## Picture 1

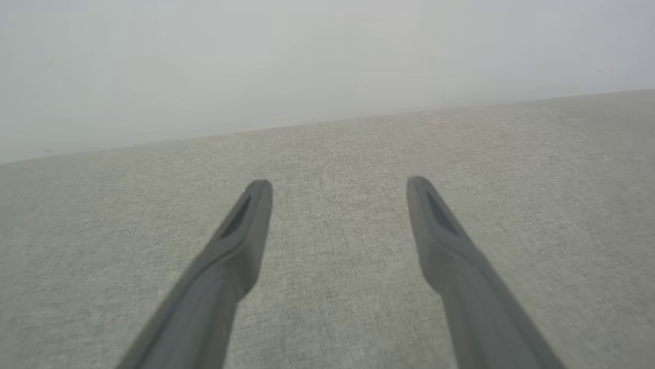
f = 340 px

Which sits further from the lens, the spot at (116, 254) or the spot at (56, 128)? Of the spot at (56, 128) and the spot at (116, 254), the more distant from the viewpoint is the spot at (56, 128).
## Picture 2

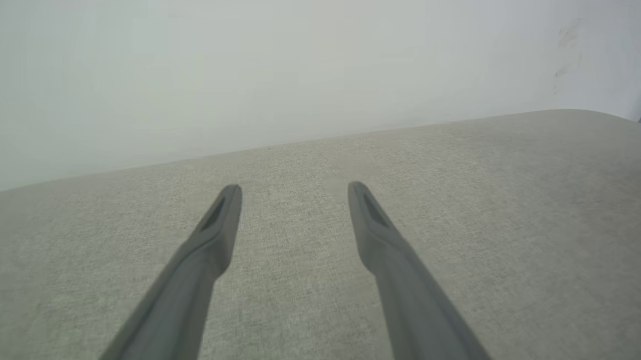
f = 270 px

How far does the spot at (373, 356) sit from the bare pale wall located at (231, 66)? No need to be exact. The real-world distance between the bare pale wall located at (231, 66) and the spot at (373, 356) is approximately 45 cm.
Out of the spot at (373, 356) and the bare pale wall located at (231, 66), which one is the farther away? Comparing how far the spot at (373, 356) and the bare pale wall located at (231, 66) are from the camera, the farther is the bare pale wall located at (231, 66).
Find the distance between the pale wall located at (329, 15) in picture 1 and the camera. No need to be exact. Seen from the camera, the pale wall located at (329, 15) in picture 1 lies at a depth of 44 cm.
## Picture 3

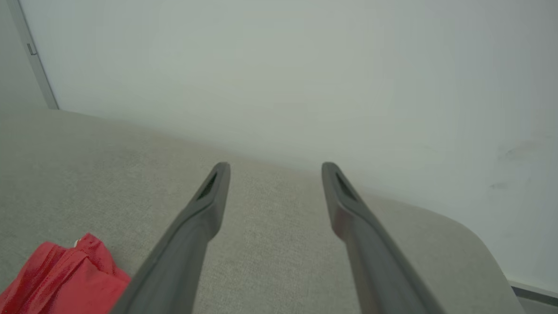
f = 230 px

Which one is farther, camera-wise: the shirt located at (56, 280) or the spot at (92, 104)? Measured from the camera, the farther of the shirt located at (56, 280) and the spot at (92, 104) is the spot at (92, 104).
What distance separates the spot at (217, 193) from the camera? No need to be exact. The picture puts the spot at (217, 193) at a depth of 9 cm.
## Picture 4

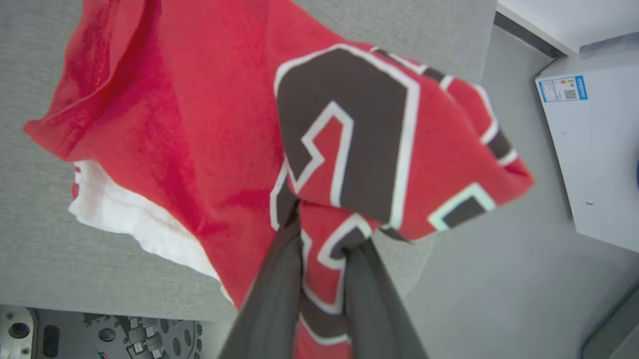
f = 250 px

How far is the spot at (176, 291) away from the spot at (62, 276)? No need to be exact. Measured point to point, the spot at (176, 291) and the spot at (62, 276) are 8 cm apart.
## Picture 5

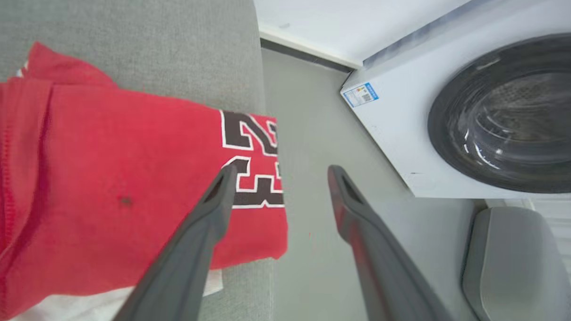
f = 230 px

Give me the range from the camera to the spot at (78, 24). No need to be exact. Seen from the camera, the spot at (78, 24) lies at a depth of 15 cm.
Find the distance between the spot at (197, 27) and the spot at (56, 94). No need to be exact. The Euclidean distance from the spot at (197, 27) to the spot at (56, 94) measures 13 cm.
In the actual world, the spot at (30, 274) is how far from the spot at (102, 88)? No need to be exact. The segment joining the spot at (30, 274) and the spot at (102, 88) has a length of 11 cm.
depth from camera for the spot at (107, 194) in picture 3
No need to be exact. The camera sees the spot at (107, 194) in picture 3 at a depth of 35 cm.
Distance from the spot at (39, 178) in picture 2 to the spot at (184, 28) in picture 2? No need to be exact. Going straight from the spot at (184, 28) in picture 2 to the spot at (39, 178) in picture 2 covers 38 cm.
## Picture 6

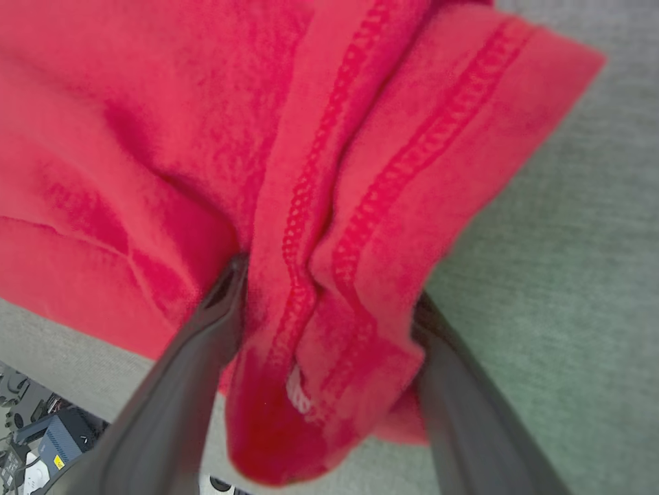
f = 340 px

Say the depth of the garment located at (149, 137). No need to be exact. The camera is separated from the garment located at (149, 137) by 10 cm.
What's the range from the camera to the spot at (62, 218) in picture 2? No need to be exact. The picture puts the spot at (62, 218) in picture 2 at a depth of 23 cm.
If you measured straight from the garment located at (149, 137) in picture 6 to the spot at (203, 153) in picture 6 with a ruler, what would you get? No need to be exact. The Euclidean distance from the garment located at (149, 137) in picture 6 to the spot at (203, 153) in picture 6 measures 2 cm.
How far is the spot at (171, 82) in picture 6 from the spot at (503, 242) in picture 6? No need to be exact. The Euclidean distance from the spot at (171, 82) in picture 6 to the spot at (503, 242) in picture 6 measures 10 cm.
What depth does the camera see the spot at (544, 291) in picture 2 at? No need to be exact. The camera sees the spot at (544, 291) in picture 2 at a depth of 17 cm.
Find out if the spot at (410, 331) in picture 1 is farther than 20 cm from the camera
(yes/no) no
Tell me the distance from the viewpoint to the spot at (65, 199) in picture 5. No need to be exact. In camera coordinates, the spot at (65, 199) in picture 5 has a depth of 12 cm.
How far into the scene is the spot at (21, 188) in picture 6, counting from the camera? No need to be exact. Along the camera's viewing axis, the spot at (21, 188) in picture 6 is 11 cm out.
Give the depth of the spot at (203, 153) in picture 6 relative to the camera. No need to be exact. The spot at (203, 153) in picture 6 is at a depth of 9 cm.
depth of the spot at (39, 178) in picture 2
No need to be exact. In camera coordinates, the spot at (39, 178) in picture 2 has a depth of 44 cm.
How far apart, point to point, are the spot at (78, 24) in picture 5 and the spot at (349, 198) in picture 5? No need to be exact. Measured in 3D, the distance from the spot at (78, 24) in picture 5 to the spot at (349, 198) in picture 5 is 21 cm.
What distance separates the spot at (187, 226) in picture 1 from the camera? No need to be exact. The z-distance from the camera to the spot at (187, 226) in picture 1 is 22 cm.
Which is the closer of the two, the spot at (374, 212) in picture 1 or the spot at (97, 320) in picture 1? The nearer to the camera, of the spot at (374, 212) in picture 1 and the spot at (97, 320) in picture 1, is the spot at (97, 320) in picture 1.
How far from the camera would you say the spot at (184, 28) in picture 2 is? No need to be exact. The range from the camera to the spot at (184, 28) in picture 2 is 39 cm.
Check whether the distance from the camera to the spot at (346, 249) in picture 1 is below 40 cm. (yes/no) yes
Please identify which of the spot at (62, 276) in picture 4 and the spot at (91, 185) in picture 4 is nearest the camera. Looking at the spot at (62, 276) in picture 4 and the spot at (91, 185) in picture 4, what sits nearer the lens is the spot at (91, 185) in picture 4.
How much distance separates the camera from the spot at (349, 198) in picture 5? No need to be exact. The camera depth at the spot at (349, 198) in picture 5 is 9 cm.
